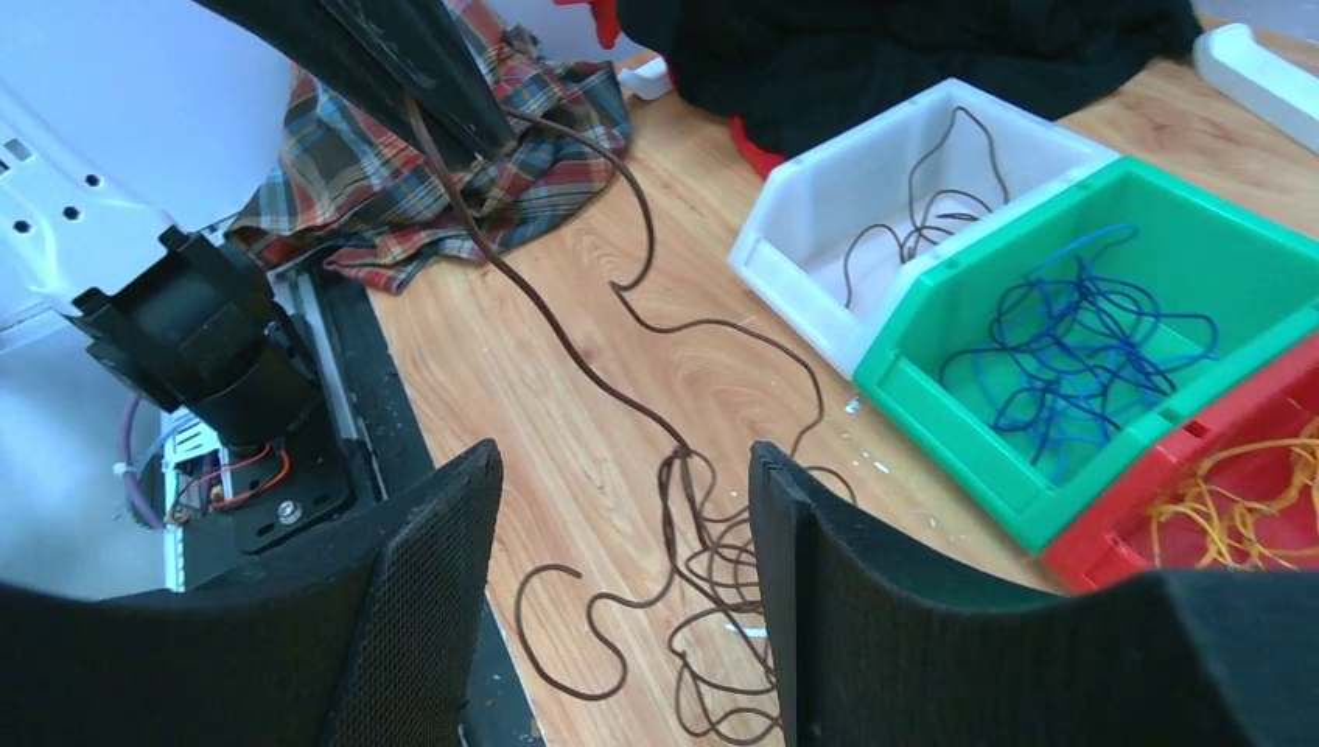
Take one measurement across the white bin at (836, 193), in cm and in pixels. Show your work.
True size ≈ 18.6 cm
Opposite edges: (772, 307), (1014, 106)
Size in pixels = √((1014 − 772)² + (307 − 106)²) = 315 px
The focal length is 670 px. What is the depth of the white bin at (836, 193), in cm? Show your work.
Distance from the camera = focal length × true size / size in pixels = 670 × 18.6 / 315 = 39.6 cm
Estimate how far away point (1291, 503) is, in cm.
29.6
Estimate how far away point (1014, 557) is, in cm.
31.0
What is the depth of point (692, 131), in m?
0.588
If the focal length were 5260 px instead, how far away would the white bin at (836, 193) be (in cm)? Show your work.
Distance from the camera = focal length × true size / size in pixels = 5260 × 18.6 / 315 = 310.6 cm
